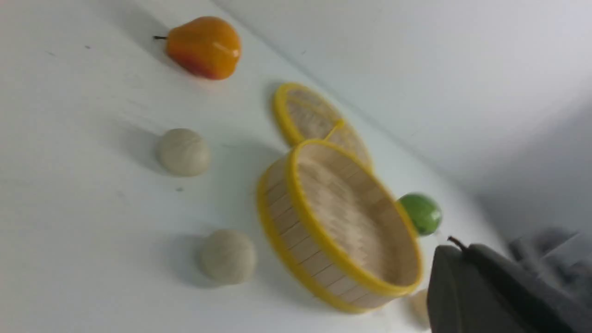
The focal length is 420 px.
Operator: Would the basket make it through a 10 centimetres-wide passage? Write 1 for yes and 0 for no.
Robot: 0
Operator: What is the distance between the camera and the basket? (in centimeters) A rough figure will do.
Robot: 42
